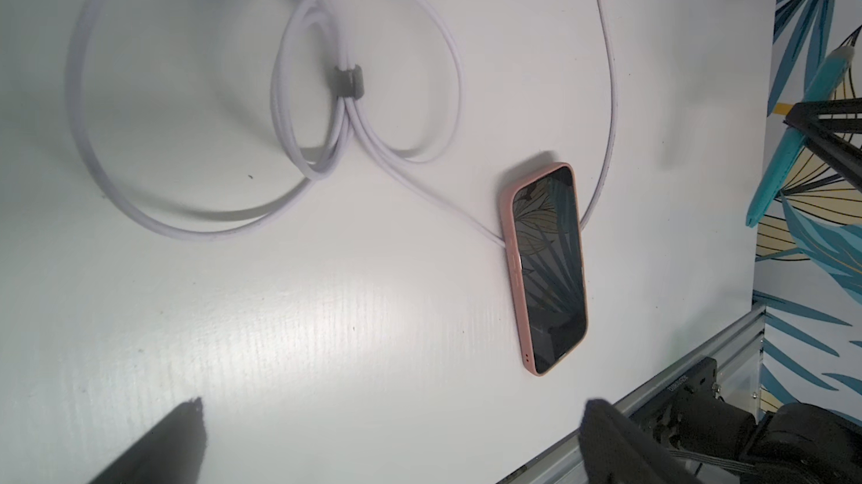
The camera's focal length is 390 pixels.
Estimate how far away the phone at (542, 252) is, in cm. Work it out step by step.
Real size: about 14.8 cm
Opposite edges: (535, 173), (554, 364)
Apparent size = sqrt((554 - 535)^2 + (364 - 173)^2) = 192 px
Depth = focal length * real size / apparent size = 390 * 14.8 / 192 = 30.1 cm
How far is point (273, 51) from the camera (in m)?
0.188
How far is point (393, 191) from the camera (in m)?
0.232
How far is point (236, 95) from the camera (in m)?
0.181
